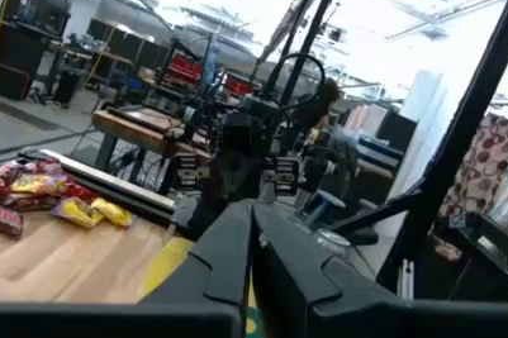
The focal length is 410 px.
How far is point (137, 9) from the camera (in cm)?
550.6
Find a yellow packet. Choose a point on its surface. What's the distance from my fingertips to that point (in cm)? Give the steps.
Where the fingertips would meet: pixel (253, 224), depth ≈ 11.0 cm
Yellow packet: pixel (118, 217), depth ≈ 70.3 cm
Forward = object depth - fingertip depth = 70.3 - 11.0 = 59.3 cm
Right of the fingertips ≈ -17.6 cm
Down from the fingertips ≈ 9.1 cm
Total distance = sqrt(forward^2 + right^2 + down^2) = sqrt(59.3^2 + (-17.6)^2 + 9.1^2) = 62.5 cm
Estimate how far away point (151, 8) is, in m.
5.378
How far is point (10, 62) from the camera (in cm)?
528.7
